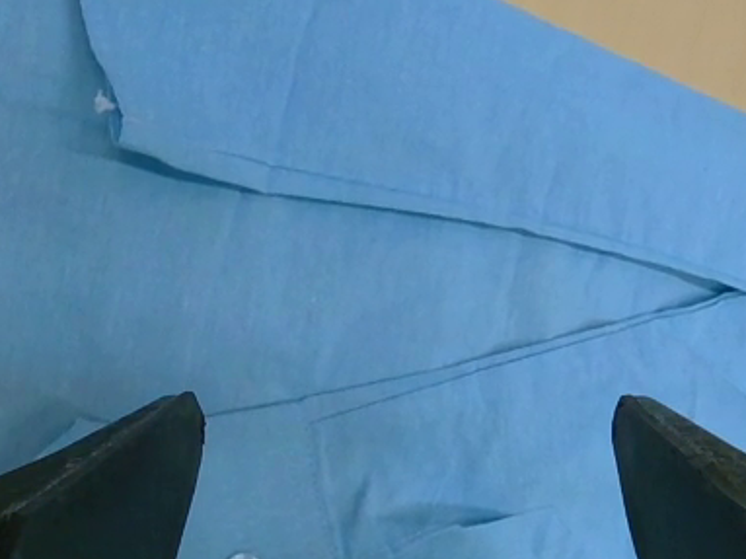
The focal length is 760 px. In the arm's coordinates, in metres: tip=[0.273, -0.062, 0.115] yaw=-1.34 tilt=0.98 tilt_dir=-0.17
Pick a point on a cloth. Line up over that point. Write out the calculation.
Cloth: at (242, 160)
Spot straight below the gripper: (256, 374)
Offset right in the image ≈ -0.005 m
Offset up in the image ≈ 0.065 m
Image right, in the arm's axes = (cos(yaw), sin(yaw)) = (cos(-1.34), sin(-1.34)) = (0.229, -0.973)
Image up, in the arm's axes = (-sin(yaw), cos(yaw)) = (0.973, 0.229)
Move = offset right × image right + offset up × image up = -0.005 × (0.229, -0.973) + 0.065 × (0.973, 0.229) = (0.062, 0.020) m
New position = tip + move = (0.273, -0.062) + (0.062, 0.020) = (0.335, -0.042) m
Distance to move = √(0.062² + 0.020²) = 0.065 m
Lined up before moving (within 0.02 m)? 0.065 ≥ 0.02, so no
